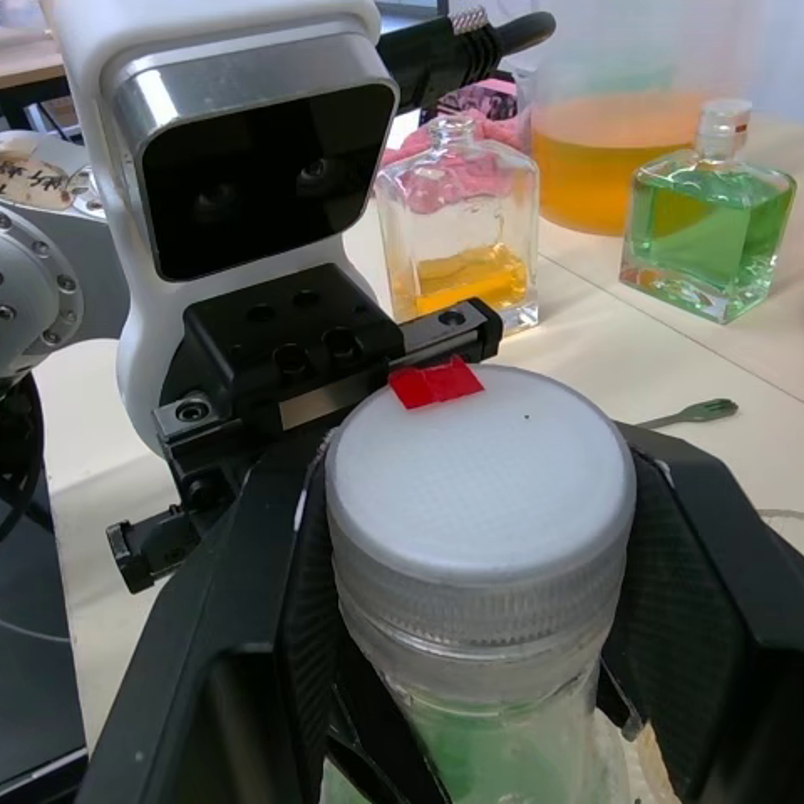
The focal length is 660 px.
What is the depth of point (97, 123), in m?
0.094
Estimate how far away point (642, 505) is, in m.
0.078
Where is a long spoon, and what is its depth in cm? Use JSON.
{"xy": [685, 414], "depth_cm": 36.1}
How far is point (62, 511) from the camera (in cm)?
35.1
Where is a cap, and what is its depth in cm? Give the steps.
Position in the image: (483, 488)
Opposite edges: (329, 513), (632, 513)
Span in pixels = 632 - 329 = 303 px
Real span ~ 3.4 cm
Depth = focal length * real span / span in pixels = 660 * 3.4 / 303 = 7.4 cm
